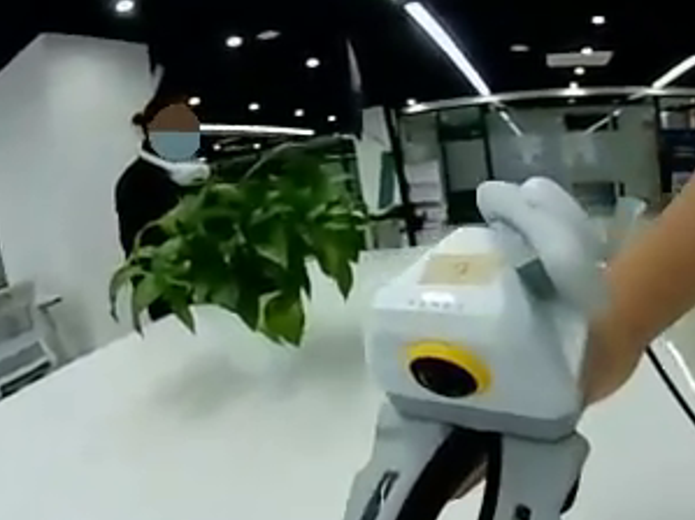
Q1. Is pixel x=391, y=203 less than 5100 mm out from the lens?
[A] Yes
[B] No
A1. [A]

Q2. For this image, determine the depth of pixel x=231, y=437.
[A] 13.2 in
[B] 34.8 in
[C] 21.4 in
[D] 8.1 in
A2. [C]

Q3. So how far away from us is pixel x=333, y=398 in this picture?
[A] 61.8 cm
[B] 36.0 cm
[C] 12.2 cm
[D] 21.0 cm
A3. [A]

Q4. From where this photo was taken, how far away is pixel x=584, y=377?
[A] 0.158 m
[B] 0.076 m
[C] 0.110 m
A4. [A]

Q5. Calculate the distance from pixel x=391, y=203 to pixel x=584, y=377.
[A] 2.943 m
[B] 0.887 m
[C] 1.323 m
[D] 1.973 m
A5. [D]

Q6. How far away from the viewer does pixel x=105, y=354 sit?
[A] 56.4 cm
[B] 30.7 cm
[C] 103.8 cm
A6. [C]

